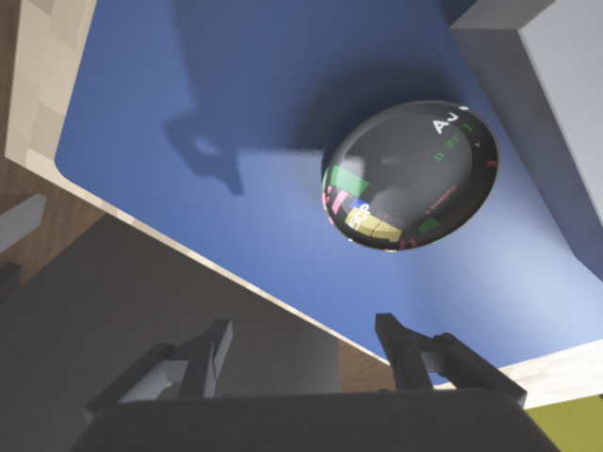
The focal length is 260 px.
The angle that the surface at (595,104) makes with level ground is 0°.
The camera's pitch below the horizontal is 52°.
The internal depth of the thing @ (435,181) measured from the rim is 0.010m.
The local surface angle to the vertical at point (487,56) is 0°.
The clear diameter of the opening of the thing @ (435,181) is 0.083m.
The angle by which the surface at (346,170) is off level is 0°.
